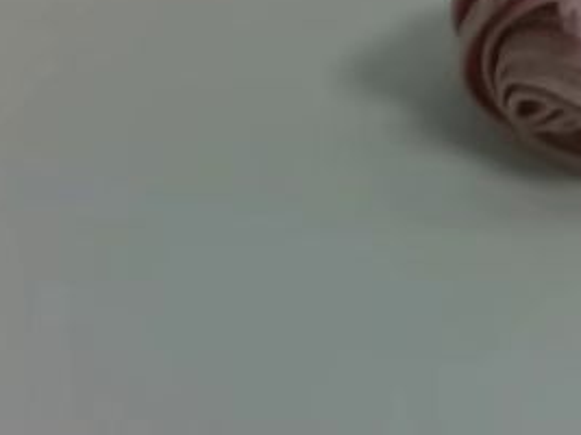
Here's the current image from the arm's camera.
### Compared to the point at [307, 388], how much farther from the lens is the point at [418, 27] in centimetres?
11.2

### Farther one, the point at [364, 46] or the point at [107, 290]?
point at [364, 46]

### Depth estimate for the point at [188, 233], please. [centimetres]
48.2

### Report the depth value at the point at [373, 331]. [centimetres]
44.6

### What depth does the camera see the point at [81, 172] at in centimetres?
50.7

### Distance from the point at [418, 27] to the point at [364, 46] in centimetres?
2.5

